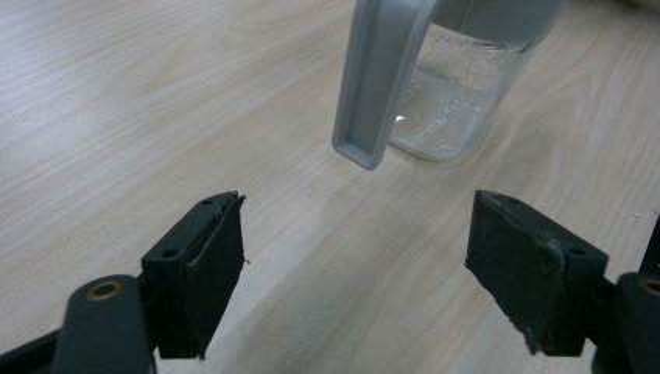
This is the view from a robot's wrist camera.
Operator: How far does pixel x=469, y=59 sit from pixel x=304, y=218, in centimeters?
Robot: 9.1 cm.
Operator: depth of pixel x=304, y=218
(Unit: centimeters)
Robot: 15.0 cm.
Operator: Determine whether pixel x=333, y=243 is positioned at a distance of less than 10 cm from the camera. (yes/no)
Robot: No.
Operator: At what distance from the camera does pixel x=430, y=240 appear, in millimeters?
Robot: 149 mm.
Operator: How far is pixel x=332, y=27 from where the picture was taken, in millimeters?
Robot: 235 mm.
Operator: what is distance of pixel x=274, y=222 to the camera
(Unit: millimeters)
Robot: 148 mm.
